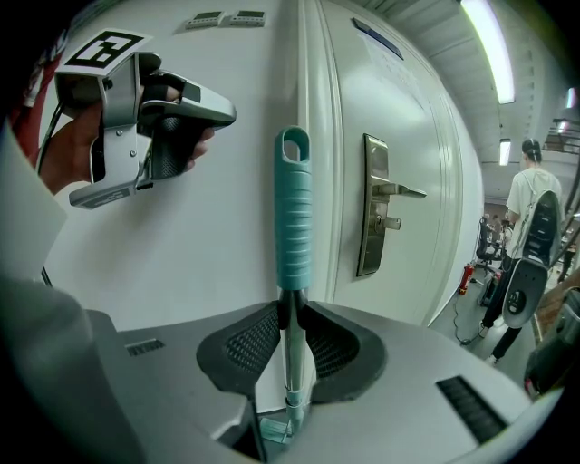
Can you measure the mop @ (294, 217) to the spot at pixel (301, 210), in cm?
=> Roughly 0.7 cm in a straight line.
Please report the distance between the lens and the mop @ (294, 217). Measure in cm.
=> Its depth is about 9.3 cm.
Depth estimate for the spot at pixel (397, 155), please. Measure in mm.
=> Looks like 300 mm.
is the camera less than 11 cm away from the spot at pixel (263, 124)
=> no
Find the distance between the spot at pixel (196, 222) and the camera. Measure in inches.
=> About 7.4 in from the camera.
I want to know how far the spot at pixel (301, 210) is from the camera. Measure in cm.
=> 9.4 cm or so.
